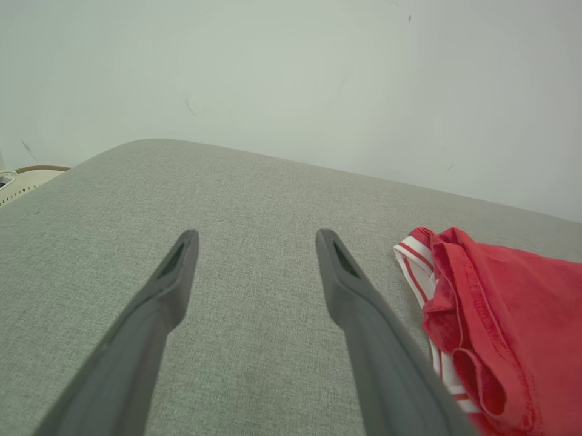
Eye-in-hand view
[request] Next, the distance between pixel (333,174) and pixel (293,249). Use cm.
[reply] The distance separating pixel (333,174) and pixel (293,249) is roughly 20.6 centimeters.
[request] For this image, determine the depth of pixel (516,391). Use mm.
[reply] The camera is separated from pixel (516,391) by 171 millimeters.
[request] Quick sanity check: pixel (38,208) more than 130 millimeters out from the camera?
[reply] Yep
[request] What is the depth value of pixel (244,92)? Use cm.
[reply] The range from the camera to pixel (244,92) is 59.1 centimeters.
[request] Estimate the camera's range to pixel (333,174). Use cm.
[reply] Measured from the camera, pixel (333,174) is 44.8 centimeters away.
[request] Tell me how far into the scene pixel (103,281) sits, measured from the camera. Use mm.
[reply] Relative to the camera, pixel (103,281) sits at a depth of 210 millimeters.
